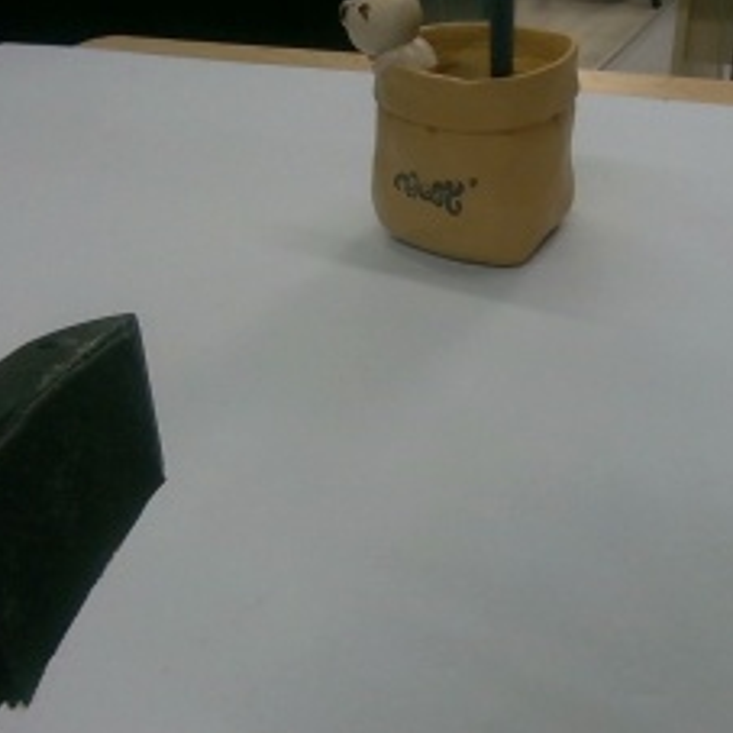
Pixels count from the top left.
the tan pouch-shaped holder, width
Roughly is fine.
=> 8 cm
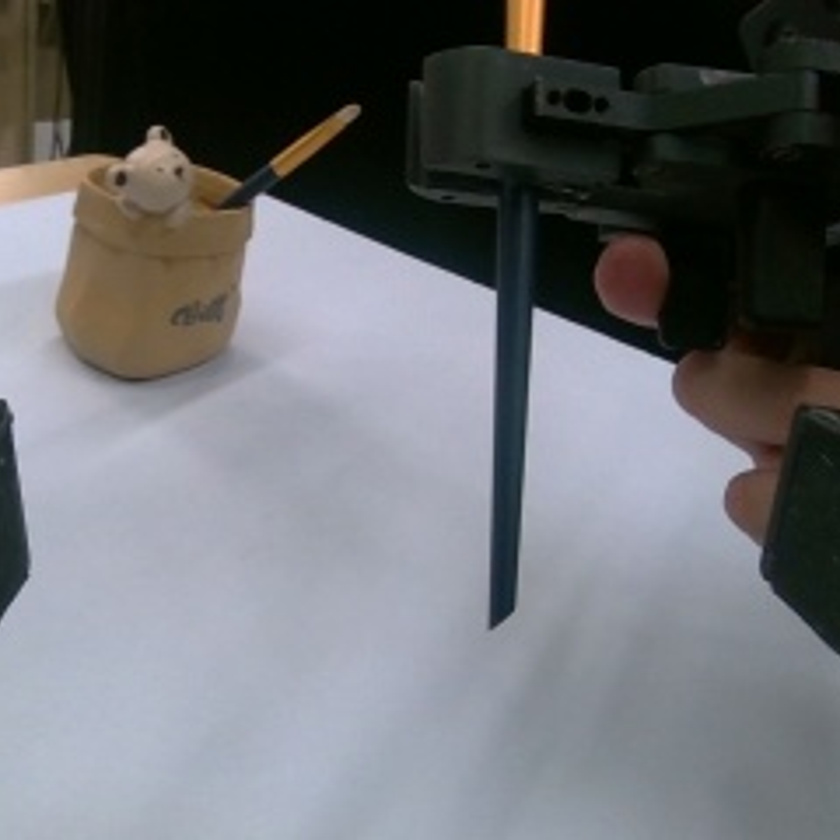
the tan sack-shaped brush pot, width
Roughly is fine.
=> 7 cm
